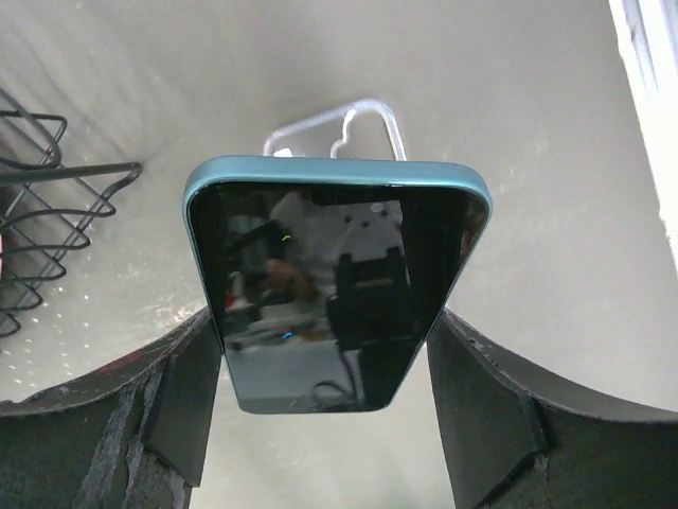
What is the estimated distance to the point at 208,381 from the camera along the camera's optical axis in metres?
0.122

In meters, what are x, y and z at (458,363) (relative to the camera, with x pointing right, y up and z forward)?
(0.032, -0.029, 0.112)

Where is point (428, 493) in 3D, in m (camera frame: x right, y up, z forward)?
(0.068, -0.178, 0.311)

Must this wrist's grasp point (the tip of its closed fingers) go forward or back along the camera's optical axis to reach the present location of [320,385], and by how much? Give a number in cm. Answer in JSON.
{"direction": "forward", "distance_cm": 2.1}

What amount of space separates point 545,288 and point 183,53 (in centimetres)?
25.4

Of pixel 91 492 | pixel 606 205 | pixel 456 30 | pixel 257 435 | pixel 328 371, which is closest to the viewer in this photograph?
pixel 91 492

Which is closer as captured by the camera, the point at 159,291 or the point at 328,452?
the point at 159,291

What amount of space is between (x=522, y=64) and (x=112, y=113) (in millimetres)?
232

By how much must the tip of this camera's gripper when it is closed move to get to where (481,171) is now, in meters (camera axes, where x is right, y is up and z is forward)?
(0.086, 0.070, 0.089)

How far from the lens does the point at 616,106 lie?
0.734 feet

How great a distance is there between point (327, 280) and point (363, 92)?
0.151 m

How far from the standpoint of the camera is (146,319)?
27.9 cm

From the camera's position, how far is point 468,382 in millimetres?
104

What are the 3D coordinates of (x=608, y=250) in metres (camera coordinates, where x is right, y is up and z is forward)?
(0.163, 0.004, 0.248)

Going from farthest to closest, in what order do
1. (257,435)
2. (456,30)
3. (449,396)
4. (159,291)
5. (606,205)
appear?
(257,435) > (159,291) > (606,205) > (456,30) > (449,396)

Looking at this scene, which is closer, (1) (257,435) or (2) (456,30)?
(2) (456,30)

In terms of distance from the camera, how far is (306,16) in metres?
0.219

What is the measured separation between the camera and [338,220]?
97mm

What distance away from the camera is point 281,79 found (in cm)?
22.9

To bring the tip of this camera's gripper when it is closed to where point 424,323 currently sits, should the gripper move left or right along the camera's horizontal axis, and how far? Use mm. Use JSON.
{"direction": "right", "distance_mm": 31}

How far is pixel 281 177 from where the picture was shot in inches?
3.42

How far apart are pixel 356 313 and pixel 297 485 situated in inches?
9.70

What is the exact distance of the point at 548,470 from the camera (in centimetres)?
6.6

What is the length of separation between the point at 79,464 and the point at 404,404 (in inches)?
9.91

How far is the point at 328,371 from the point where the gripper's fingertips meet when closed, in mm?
26

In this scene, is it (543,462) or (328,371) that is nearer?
(543,462)

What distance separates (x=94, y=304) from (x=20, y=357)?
76 millimetres
